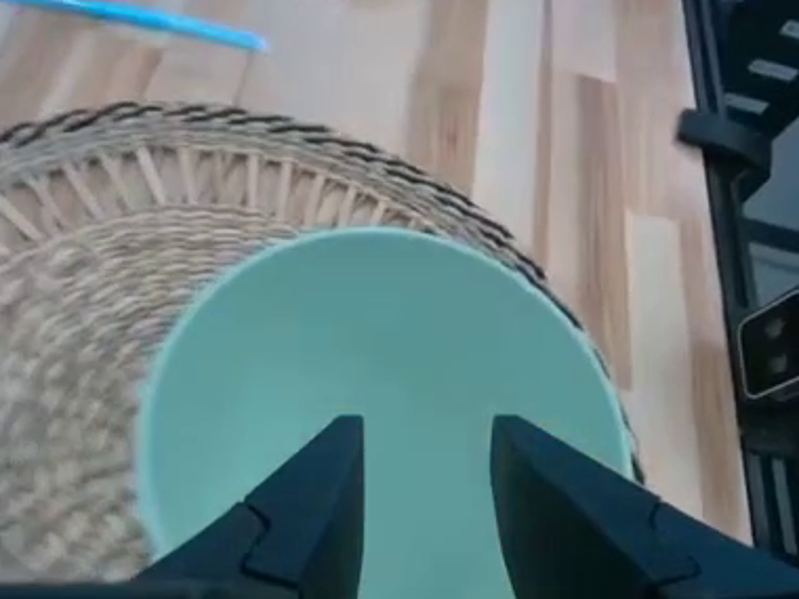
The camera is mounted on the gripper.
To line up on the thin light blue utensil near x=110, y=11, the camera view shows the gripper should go up.
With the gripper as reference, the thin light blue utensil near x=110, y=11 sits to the left.
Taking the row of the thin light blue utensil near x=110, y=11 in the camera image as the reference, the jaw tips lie below it.
